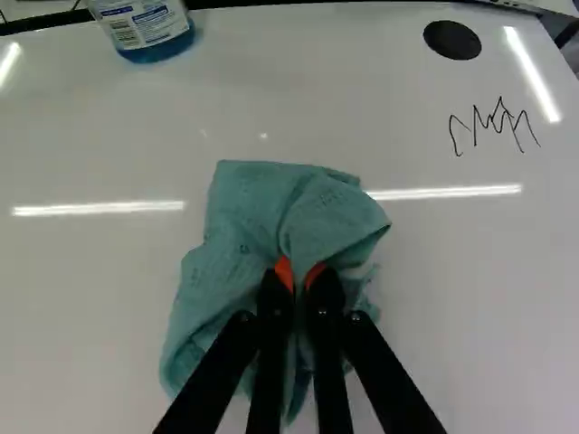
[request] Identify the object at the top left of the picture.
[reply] It is a clear bottle with a label and blue liquid inside.
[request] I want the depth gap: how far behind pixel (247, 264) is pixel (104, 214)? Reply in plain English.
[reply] Pixel (104, 214) is 6.0 cm farther back.
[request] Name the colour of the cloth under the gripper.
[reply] Teal, a blue-green
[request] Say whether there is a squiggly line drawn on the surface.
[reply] Yes, there is a squiggly line drawn on the surface.
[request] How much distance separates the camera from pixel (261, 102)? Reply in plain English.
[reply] Approximately 28.4 cm.
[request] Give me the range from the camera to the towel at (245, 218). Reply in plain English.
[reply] It's about 18.9 cm away.
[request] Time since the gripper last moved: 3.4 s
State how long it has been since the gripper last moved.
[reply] 3.4 s
